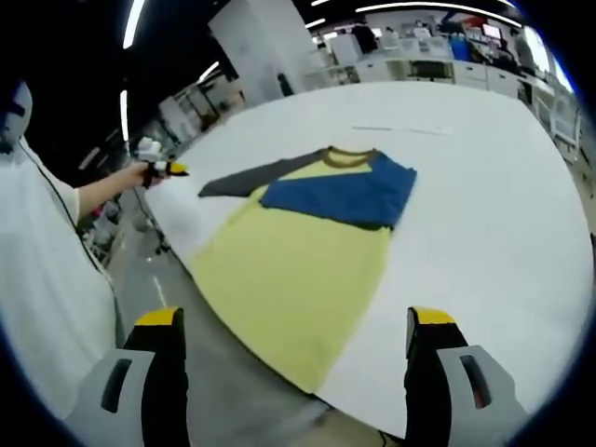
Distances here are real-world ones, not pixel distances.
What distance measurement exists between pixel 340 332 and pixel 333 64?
2.89 meters

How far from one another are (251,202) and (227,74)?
12.203 feet

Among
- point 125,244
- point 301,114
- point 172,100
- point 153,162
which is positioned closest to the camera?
point 153,162

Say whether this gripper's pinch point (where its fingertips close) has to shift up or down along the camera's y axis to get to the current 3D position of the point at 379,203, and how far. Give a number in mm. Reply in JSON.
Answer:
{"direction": "up", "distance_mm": 89}

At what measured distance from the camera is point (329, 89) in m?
0.96

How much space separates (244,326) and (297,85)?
301.0cm

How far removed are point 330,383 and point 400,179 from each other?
0.34m

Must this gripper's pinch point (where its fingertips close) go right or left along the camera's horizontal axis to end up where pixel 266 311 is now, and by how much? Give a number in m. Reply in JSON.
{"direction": "left", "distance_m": 0.052}

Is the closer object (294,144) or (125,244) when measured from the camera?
(294,144)

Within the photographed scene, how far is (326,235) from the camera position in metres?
0.31

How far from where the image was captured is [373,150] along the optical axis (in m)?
0.39

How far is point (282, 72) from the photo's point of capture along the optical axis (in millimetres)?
2226

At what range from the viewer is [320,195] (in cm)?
37.6

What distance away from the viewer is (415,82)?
647 millimetres

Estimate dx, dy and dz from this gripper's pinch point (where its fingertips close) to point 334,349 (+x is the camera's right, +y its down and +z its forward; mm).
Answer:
(35, 91, 66)

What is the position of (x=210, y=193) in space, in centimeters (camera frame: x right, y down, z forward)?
(-27.9, -10.2, 61.3)

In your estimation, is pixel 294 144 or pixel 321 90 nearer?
pixel 294 144

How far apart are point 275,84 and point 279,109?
2.04m

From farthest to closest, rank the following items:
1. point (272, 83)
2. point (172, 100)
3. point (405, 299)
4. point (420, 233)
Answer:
point (172, 100) → point (272, 83) → point (420, 233) → point (405, 299)

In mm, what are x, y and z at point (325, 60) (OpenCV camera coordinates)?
(406, -2157, 1935)

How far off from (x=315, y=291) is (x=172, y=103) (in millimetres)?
6004

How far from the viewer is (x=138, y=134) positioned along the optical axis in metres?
3.71

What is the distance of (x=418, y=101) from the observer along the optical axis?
0.51 metres

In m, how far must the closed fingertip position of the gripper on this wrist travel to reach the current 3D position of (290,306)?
0.14

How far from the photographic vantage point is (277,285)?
28.8cm

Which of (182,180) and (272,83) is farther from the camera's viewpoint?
(272,83)

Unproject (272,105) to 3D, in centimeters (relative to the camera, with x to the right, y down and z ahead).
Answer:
(-15.7, -83.3, 120.9)
